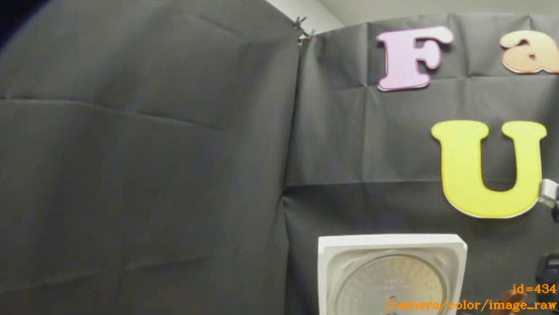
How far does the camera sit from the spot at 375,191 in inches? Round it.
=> 35
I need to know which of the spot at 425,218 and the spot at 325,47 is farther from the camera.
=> spot at 325,47
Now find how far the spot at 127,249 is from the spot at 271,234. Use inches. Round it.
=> 20
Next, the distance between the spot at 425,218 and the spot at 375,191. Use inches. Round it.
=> 8
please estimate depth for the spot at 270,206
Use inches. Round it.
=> 40
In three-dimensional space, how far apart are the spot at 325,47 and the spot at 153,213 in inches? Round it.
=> 42
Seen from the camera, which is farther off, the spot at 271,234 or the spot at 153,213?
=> spot at 271,234
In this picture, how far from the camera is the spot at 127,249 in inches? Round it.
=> 25
